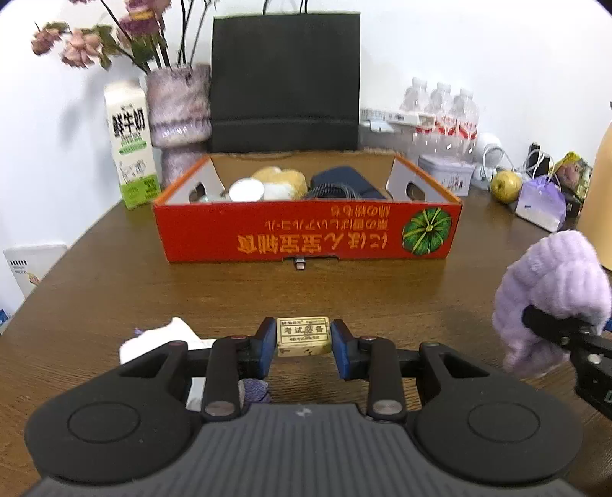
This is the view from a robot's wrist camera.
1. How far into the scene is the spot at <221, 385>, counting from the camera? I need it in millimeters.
About 69 mm.
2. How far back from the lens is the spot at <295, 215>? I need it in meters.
About 0.269 m.
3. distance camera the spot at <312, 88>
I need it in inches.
About 16.4 in.
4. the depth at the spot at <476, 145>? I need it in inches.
About 21.2 in.
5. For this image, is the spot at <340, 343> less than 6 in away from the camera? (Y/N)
Y.
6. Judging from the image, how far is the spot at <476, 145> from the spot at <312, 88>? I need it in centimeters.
About 40.2 cm.
